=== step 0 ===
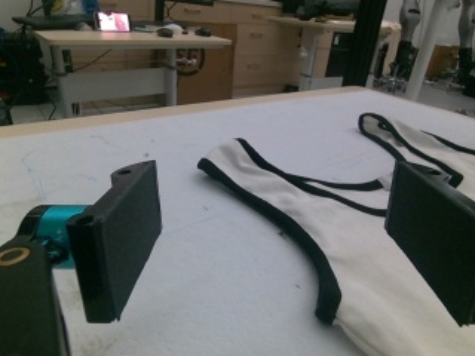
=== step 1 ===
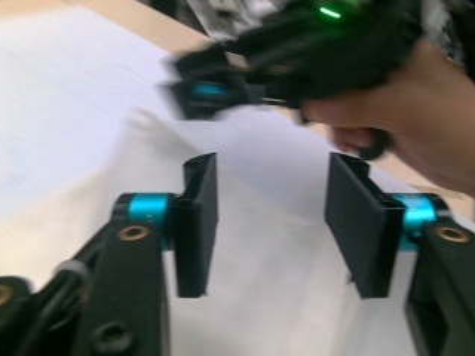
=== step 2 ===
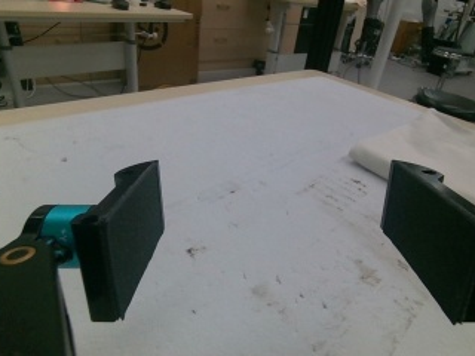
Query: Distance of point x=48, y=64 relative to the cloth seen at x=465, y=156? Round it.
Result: About 70 in.
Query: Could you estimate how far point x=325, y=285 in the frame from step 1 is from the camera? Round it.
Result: About 8 in.
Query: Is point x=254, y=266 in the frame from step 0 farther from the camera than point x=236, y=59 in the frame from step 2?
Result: No.
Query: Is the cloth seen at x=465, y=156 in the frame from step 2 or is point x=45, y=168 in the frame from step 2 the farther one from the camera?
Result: The cloth seen at x=465, y=156 in the frame from step 2.
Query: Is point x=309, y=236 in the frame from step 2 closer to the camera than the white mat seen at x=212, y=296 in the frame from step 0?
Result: No.
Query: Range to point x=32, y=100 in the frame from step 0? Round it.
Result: About 90 in.
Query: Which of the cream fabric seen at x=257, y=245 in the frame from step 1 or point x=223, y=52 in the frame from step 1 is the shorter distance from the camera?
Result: Point x=223, y=52 in the frame from step 1.
